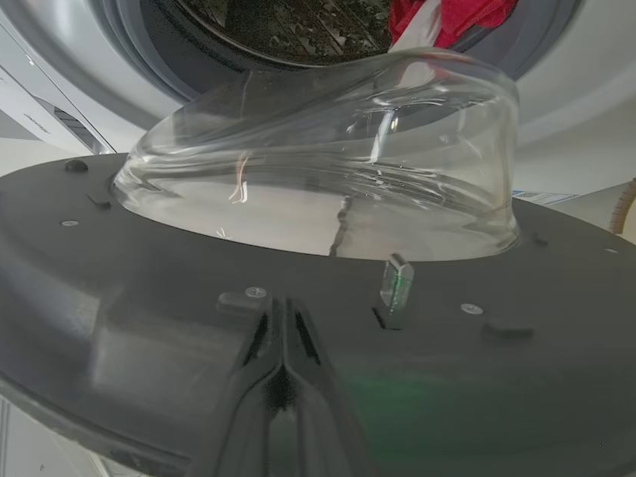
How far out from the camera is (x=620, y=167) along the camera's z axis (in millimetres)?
507

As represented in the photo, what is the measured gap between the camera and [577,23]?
0.962 feet

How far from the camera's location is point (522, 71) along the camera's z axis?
351mm

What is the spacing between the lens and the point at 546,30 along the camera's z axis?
308 mm

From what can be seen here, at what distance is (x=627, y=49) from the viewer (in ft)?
1.016

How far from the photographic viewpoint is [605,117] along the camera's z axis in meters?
0.380

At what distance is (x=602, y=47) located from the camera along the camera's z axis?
311mm

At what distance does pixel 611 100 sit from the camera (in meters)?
0.361

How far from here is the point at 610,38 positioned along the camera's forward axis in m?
0.301
